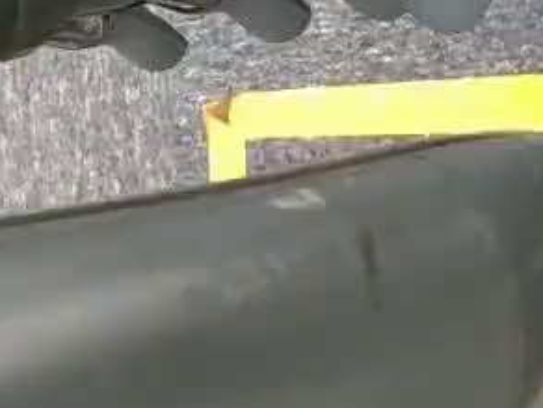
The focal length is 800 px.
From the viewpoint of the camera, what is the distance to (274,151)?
2.414ft

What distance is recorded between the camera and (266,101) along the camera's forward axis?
73.6 centimetres

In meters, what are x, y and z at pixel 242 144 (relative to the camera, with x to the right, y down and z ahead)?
(-0.028, -0.056, 0.754)

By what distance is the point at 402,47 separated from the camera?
66.5 centimetres

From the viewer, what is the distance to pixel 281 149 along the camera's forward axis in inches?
28.84

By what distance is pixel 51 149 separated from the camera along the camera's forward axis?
88.9cm

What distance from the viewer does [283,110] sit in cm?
72.8

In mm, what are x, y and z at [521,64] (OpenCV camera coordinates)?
(192, -107, 617)

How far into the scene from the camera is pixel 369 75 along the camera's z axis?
2.241 ft

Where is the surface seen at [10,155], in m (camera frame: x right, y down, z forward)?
(-0.305, -0.056, 0.927)

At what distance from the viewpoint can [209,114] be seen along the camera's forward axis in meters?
0.771

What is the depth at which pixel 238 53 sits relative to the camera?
74.9 cm
